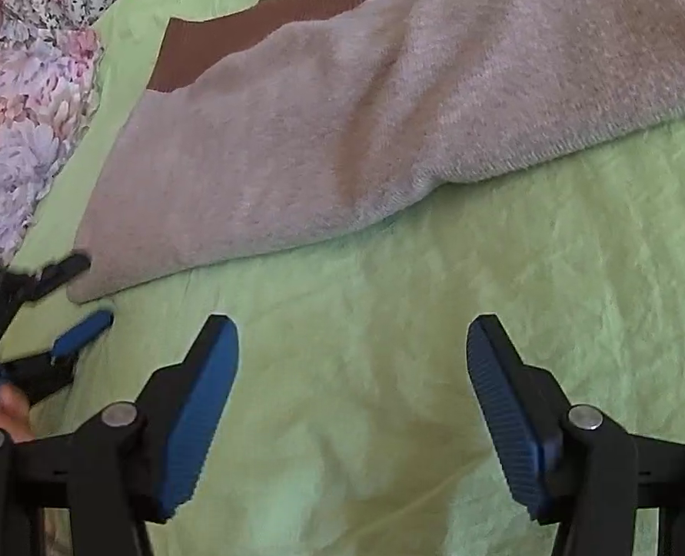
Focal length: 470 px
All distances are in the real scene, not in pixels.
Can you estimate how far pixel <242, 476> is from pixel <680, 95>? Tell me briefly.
My estimate is 22.6 cm.
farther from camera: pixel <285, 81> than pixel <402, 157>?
yes
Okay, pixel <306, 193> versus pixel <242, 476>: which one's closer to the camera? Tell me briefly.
Pixel <242, 476>, by the look of it.
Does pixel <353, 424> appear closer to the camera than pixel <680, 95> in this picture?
no
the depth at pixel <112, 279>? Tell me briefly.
Pixel <112, 279> sits about 31.4 cm away.
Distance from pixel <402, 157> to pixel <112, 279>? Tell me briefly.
About 23.3 cm, straight-line.
